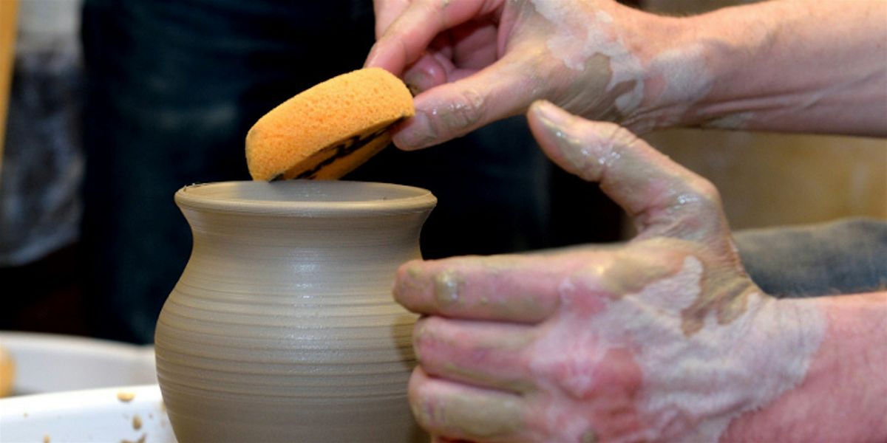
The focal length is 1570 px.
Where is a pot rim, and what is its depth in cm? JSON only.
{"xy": [307, 196], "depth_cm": 70.3}
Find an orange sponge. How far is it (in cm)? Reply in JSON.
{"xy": [328, 128], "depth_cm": 65.2}
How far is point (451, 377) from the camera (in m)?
0.59
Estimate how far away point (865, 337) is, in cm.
64.3
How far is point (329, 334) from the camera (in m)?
0.63
